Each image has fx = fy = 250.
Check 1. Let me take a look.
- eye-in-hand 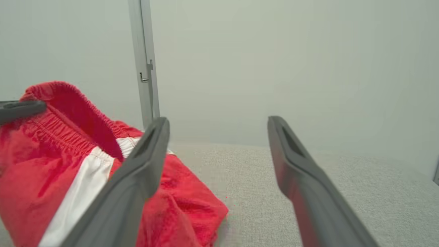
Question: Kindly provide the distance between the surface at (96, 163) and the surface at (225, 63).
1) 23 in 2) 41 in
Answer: 1

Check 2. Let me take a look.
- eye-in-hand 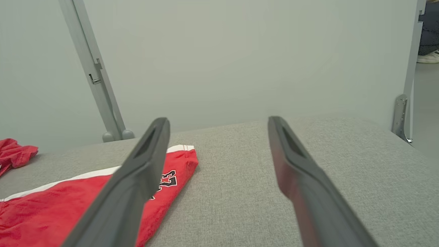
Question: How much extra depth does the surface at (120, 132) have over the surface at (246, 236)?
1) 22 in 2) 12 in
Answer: 1

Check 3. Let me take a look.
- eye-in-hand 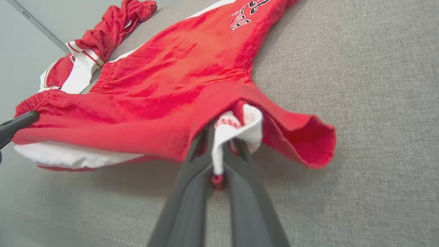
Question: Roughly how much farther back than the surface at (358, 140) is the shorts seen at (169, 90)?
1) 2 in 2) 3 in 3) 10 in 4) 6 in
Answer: 2

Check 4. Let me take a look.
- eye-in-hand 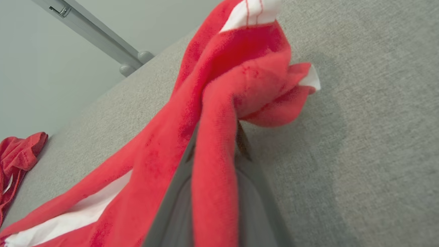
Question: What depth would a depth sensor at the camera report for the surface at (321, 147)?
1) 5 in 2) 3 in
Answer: 1

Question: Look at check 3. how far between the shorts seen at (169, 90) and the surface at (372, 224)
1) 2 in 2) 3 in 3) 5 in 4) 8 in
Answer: 4

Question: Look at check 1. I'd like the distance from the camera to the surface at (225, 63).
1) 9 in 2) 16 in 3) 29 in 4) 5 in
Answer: 3

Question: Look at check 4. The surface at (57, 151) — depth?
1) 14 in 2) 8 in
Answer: 1

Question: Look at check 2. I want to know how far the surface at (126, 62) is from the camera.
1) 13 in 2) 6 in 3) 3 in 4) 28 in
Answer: 4

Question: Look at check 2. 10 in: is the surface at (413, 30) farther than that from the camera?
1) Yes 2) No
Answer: 1

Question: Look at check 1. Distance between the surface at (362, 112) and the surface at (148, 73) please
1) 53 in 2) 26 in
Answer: 2

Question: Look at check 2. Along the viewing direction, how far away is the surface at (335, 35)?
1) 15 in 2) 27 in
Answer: 2

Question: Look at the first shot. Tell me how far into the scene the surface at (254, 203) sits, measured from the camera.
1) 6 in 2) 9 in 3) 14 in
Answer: 3

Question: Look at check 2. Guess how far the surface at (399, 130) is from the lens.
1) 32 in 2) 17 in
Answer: 1

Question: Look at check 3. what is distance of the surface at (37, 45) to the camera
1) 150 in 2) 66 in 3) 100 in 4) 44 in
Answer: 4

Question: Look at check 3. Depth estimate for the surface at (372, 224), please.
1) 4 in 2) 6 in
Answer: 2

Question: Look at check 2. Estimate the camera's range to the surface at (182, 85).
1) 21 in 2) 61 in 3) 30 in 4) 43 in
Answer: 3

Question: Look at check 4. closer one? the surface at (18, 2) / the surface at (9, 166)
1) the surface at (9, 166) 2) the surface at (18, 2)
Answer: 1

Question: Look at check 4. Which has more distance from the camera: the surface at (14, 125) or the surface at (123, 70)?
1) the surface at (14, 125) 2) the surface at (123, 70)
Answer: 1

